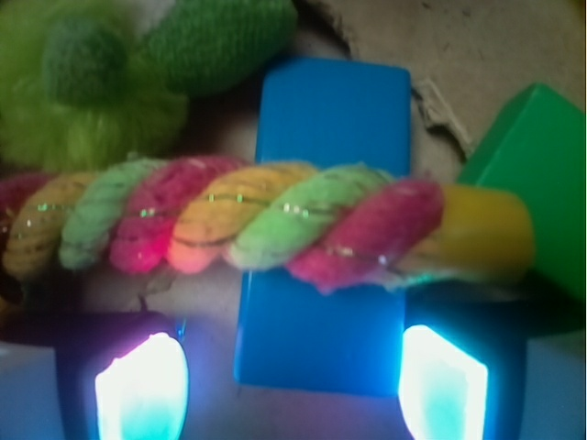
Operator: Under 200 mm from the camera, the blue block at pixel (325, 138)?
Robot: yes
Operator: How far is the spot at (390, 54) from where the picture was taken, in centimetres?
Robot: 7.5 cm
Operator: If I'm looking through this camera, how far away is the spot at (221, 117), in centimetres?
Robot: 7.7 cm
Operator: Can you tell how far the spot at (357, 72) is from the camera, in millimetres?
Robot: 63 mm
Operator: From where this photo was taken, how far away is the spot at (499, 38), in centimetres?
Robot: 7.4 cm
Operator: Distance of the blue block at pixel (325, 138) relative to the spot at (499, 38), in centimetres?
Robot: 6.1 cm
